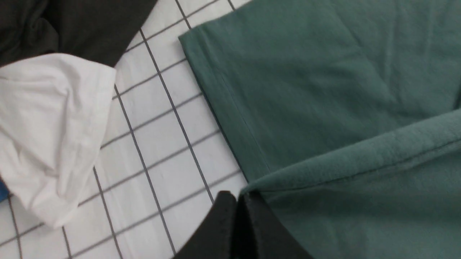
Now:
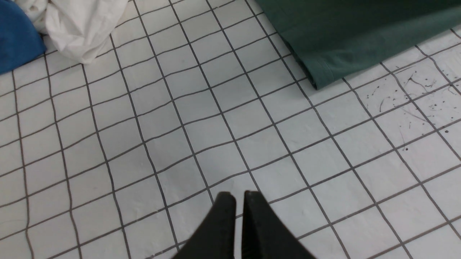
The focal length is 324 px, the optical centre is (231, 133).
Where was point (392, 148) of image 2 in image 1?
out of view
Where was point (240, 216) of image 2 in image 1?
on the gripper
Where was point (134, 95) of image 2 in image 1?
out of view
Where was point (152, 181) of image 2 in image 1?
out of view
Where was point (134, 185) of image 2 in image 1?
out of view
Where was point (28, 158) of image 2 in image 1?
out of view
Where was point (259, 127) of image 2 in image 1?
out of view
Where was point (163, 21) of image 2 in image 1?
[168, 144]
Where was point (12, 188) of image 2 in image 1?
out of view
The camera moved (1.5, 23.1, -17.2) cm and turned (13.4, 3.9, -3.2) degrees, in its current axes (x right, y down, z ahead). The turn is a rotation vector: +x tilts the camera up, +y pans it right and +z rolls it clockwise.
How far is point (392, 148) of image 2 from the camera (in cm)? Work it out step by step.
Same point in image 1: out of view, so can't triangulate
Estimated depth ≈ 33.3 cm
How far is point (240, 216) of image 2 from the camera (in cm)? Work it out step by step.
Same point in image 1: it moves with the camera, so can't triangulate
Estimated depth ≈ 11.5 cm
